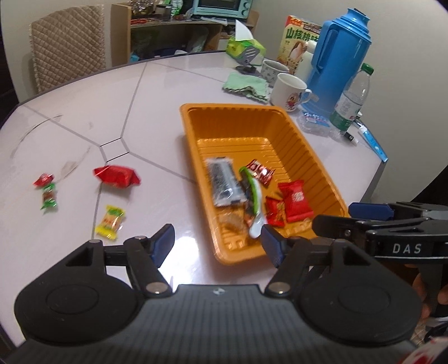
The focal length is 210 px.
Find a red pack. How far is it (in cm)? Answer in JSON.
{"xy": [295, 200], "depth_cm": 31.9}
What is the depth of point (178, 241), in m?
0.27
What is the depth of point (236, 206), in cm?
31.9
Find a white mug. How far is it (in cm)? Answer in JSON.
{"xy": [288, 91], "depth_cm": 47.6}
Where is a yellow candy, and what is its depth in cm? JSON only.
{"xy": [111, 218], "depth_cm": 25.7}
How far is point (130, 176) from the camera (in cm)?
28.7
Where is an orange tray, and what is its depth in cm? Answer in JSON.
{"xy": [308, 146], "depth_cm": 35.0}
